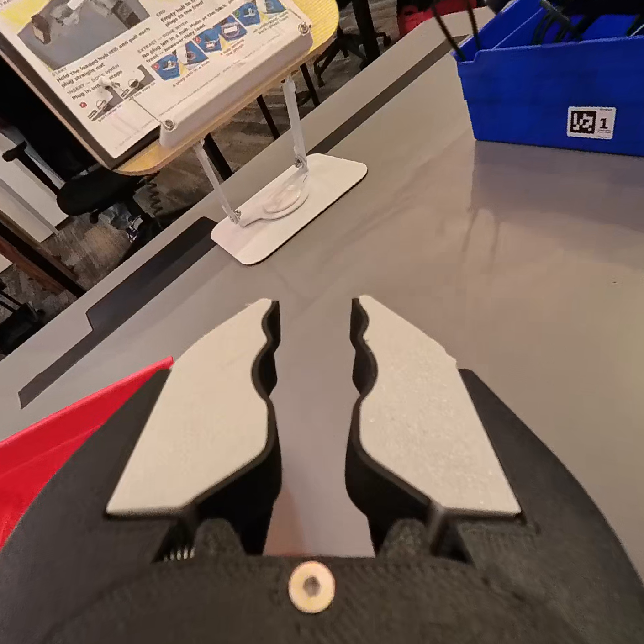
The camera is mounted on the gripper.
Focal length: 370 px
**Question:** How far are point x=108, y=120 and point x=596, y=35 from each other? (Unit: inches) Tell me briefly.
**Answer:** Roughly 23.1 inches in a straight line.

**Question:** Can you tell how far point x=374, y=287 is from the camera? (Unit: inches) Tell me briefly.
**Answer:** Depth: 14.7 inches.

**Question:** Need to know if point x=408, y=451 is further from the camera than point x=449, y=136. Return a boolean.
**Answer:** False

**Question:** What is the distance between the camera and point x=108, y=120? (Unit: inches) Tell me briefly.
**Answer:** I'd say 15.2 inches.

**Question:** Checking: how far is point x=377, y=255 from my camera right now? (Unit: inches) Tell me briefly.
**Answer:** I'd estimate 15.9 inches.

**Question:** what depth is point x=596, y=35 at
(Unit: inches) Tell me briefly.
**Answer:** 18.5 inches from the camera.

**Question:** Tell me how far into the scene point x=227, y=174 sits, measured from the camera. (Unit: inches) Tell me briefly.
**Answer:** About 84.1 inches from the camera.

